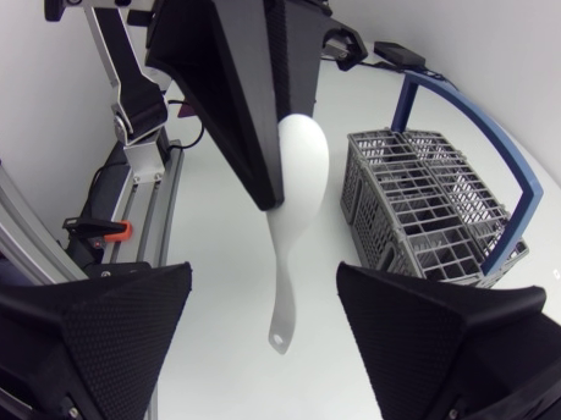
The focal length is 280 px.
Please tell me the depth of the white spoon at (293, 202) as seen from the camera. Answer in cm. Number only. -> 8.3
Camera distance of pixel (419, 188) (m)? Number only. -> 0.259
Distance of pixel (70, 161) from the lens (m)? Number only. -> 1.359
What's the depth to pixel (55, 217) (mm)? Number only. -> 1219
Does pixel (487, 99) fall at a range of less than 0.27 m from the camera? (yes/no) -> No.
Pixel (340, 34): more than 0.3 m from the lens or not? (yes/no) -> No.
